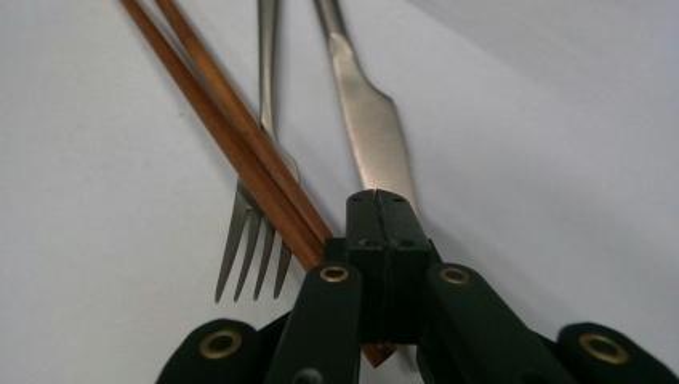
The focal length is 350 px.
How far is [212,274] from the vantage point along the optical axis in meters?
0.12

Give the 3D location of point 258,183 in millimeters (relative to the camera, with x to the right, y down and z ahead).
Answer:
(-29, -3, 127)

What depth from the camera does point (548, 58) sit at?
0.15 m

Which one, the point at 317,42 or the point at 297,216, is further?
the point at 317,42

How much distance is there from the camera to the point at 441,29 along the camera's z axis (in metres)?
0.15

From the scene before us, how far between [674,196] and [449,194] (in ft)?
0.27

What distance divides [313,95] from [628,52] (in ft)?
0.45

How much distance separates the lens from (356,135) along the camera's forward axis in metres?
0.14

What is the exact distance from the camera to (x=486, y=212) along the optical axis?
12.6cm

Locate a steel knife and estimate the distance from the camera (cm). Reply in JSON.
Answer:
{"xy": [369, 128], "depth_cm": 13.6}

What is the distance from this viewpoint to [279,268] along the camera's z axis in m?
0.12

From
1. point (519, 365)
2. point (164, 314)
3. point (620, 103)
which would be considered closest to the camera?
point (519, 365)

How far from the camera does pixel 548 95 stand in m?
0.14

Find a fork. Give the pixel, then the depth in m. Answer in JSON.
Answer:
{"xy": [257, 231], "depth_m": 0.124}

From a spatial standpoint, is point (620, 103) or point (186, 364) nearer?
point (186, 364)

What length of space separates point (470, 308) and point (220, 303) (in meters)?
0.09

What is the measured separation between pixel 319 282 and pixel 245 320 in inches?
2.31

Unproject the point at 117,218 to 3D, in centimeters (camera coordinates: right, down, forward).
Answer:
(-8.1, 1.0, 12.6)

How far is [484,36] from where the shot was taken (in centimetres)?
15.3
